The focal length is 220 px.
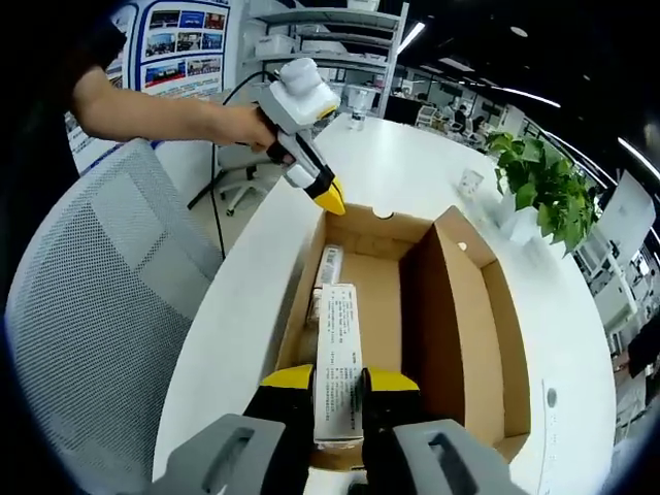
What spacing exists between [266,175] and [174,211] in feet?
6.066

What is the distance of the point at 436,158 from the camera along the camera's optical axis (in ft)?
2.641

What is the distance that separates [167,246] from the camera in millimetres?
227

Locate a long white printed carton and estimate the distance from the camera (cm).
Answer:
(338, 361), 11.7 cm

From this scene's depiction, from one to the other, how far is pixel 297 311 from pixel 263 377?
3.74 inches

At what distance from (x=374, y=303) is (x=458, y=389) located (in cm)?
16.4

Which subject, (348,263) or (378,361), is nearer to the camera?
(378,361)

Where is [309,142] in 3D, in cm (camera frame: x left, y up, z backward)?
(3.6, 15.2, -23.8)

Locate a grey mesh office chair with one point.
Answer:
[93, 309]

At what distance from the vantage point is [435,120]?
395.1cm

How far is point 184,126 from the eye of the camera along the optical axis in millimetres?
156

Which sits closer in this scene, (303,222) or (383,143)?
(303,222)

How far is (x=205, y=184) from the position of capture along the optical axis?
164.8 cm

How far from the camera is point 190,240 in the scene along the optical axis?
26.1 centimetres

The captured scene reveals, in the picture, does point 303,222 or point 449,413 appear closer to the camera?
point 449,413

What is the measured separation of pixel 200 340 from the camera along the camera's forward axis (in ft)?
0.723

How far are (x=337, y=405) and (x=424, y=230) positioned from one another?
26.5 cm

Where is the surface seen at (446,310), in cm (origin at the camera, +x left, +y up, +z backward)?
(-11.3, -4.8, -20.8)

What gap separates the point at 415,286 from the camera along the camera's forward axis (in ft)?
0.966
